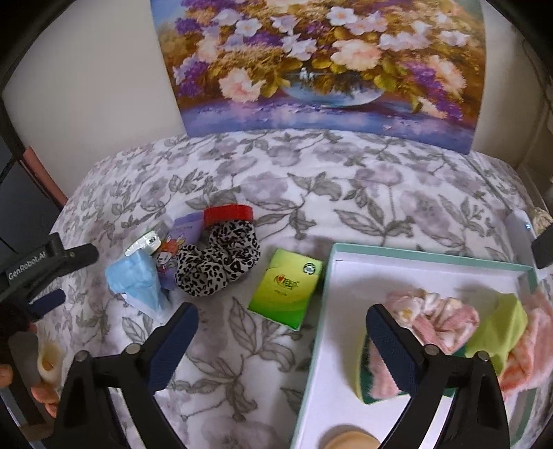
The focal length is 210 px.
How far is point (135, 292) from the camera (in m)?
0.184
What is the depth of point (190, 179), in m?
0.315
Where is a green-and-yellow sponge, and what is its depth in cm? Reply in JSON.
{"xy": [364, 371], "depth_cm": 12.4}
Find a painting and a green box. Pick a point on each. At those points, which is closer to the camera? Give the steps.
Painting: at (321, 65), depth: about 24.1 cm
Green box: at (286, 288), depth: about 17.5 cm
Depths: 17.5 < 24.1
Answer: green box
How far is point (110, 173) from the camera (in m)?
0.417
